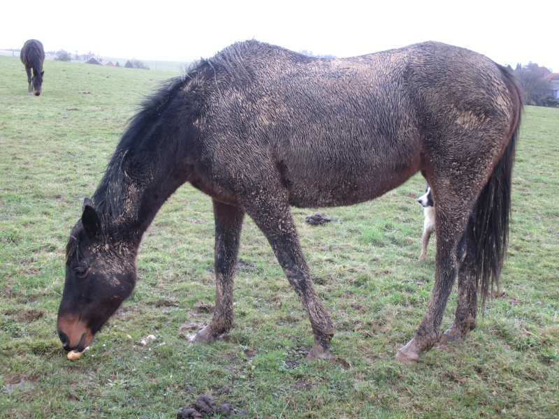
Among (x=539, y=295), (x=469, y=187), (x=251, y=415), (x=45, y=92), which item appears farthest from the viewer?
(x=45, y=92)

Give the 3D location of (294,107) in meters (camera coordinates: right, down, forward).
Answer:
(0.12, -0.82, 3.40)

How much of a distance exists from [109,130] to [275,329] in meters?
11.3

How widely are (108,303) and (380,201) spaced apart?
20.0 feet

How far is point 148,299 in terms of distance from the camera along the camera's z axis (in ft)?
14.9

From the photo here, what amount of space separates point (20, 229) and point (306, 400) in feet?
16.0

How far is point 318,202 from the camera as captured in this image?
371cm

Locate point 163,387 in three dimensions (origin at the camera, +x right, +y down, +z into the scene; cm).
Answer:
(-89, 137, 325)

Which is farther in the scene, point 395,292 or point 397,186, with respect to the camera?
point 395,292

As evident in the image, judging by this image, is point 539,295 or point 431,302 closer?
point 431,302

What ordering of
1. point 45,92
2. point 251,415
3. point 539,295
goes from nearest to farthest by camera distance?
point 251,415 → point 539,295 → point 45,92

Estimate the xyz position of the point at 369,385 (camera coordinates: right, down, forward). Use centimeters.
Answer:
(70, 138, 331)

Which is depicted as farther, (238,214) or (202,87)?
(238,214)

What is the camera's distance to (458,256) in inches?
150

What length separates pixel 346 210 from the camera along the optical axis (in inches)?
303

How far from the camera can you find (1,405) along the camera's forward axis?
116 inches

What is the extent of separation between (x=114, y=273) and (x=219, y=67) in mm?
1869

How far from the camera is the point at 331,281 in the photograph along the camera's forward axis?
5059 millimetres

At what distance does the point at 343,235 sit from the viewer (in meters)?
6.50

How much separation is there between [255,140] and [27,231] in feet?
14.1

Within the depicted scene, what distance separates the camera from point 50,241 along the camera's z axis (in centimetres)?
565

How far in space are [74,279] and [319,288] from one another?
2.69 m

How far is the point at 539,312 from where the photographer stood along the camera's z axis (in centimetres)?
432
